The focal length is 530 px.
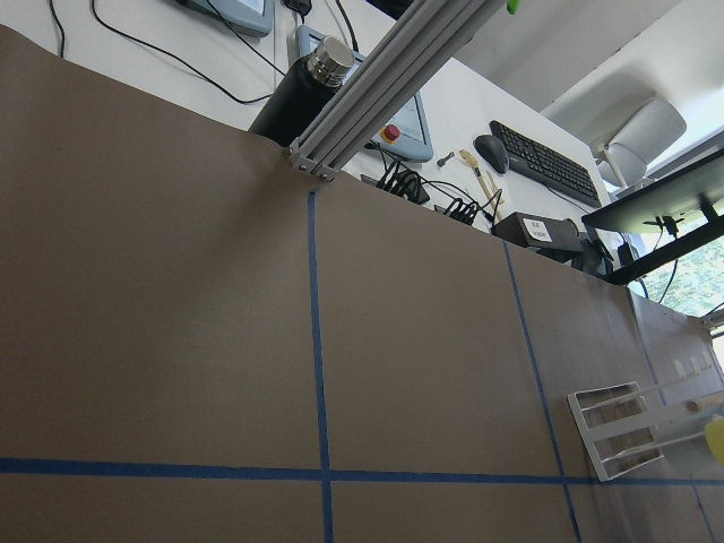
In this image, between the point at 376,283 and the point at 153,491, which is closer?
the point at 153,491

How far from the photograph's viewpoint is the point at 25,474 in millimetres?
366

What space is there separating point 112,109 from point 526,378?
25.31 inches

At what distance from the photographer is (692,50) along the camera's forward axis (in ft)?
7.092

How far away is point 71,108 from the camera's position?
0.518m

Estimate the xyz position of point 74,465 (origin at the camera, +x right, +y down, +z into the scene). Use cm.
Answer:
(-21.2, 14.1, 38.6)

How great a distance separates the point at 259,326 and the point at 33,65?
337mm

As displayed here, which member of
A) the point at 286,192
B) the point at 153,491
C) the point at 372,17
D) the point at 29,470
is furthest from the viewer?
the point at 372,17

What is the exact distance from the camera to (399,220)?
76.2 cm

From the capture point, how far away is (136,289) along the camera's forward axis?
0.476 m

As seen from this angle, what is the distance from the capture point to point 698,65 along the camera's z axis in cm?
224.2

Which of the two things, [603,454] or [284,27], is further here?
[284,27]

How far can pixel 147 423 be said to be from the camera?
43.1 centimetres

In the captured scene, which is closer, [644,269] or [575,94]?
[644,269]

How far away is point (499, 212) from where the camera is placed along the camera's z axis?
117.4 cm

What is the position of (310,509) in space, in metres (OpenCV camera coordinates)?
(-0.048, 0.216, 0.482)

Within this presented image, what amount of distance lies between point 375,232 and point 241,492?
0.380 meters

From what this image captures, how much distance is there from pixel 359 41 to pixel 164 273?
2.728 ft

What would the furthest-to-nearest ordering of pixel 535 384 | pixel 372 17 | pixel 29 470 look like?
pixel 372 17
pixel 535 384
pixel 29 470

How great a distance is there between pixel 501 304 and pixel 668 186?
0.443 m

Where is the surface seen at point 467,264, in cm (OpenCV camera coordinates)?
(16.4, -1.6, 81.9)

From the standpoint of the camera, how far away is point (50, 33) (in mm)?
669

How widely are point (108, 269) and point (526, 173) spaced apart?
43.95 inches
